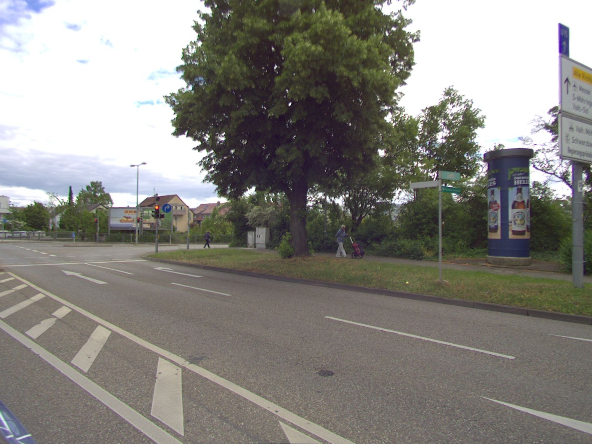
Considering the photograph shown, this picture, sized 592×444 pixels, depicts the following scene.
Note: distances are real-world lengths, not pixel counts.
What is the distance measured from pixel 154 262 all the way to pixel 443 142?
16.1 m

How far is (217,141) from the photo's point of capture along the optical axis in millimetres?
15281

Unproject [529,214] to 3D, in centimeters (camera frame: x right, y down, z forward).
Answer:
(847, -28, 1363)

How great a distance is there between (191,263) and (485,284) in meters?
11.6

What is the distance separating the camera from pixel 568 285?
793 centimetres

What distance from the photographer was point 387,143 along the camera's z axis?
13.6 m

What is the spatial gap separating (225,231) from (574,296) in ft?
145

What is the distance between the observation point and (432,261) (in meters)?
13.1

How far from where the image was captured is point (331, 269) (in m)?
11.6

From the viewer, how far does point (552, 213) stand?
1639 cm

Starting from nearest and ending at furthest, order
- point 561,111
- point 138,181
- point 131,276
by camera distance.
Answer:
point 561,111 → point 131,276 → point 138,181

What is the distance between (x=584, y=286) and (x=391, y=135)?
890 cm

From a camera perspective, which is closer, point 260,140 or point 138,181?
point 260,140

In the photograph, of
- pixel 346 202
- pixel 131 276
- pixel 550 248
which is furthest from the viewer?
pixel 346 202

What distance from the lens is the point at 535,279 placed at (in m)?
8.89

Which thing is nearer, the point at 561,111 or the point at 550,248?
the point at 561,111

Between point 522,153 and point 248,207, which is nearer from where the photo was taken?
point 522,153

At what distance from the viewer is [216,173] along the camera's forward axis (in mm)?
14615

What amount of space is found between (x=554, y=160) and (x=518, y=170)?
232 cm

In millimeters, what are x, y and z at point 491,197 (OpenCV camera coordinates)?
(7362, -908, 14116)

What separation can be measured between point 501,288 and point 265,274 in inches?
275

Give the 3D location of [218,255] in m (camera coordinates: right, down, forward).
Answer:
(-3.56, 1.50, 16.74)

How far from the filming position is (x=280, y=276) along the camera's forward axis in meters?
12.0
